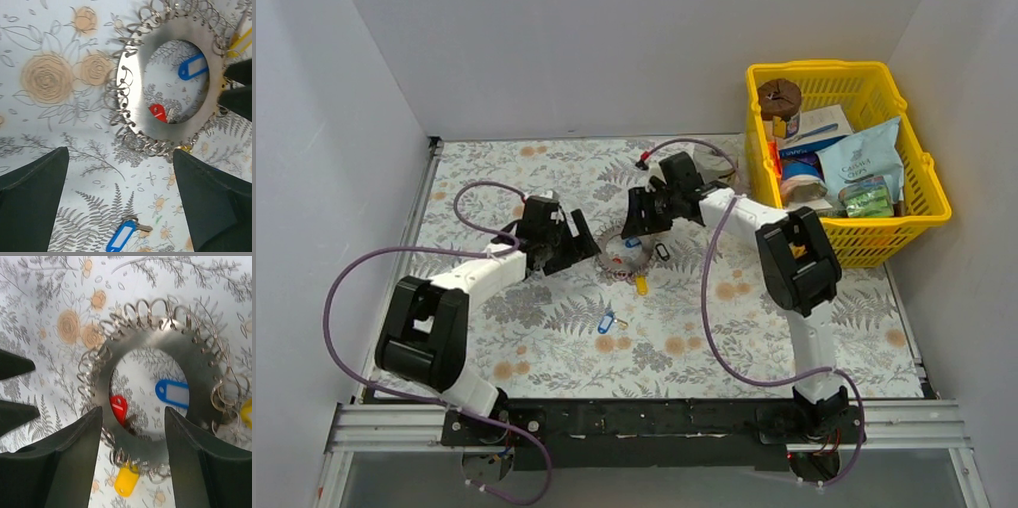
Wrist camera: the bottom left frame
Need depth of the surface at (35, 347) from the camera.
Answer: That's 0.293 meters.
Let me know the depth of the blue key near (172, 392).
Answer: About 0.180 meters.
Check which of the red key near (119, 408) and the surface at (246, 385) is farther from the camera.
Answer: Farther: the red key near (119, 408)
